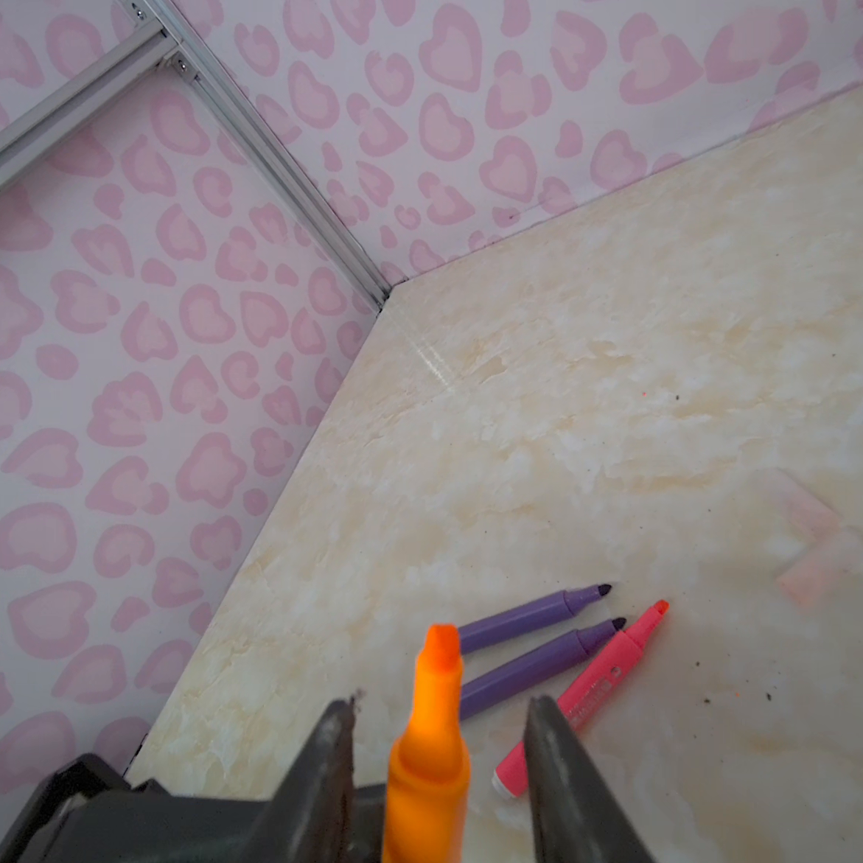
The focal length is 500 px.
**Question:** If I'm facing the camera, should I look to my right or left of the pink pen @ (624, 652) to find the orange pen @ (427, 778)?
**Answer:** Right.

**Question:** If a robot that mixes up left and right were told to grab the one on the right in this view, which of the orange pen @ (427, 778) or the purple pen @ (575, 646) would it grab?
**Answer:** The orange pen.

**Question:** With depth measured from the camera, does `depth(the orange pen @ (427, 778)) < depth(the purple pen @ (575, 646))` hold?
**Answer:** Yes.

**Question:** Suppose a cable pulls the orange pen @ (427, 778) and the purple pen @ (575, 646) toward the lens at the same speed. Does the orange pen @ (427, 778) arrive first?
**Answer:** Yes.

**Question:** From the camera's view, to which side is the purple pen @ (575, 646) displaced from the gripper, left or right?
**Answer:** Right.

